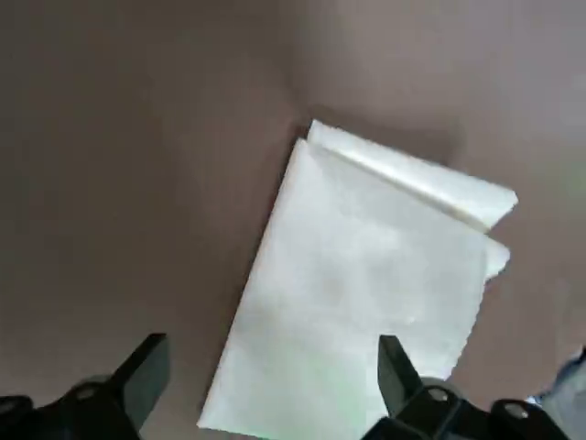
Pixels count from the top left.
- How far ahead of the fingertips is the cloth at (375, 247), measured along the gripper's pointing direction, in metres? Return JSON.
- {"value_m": 0.099}
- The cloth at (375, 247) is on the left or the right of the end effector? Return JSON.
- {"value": "right"}
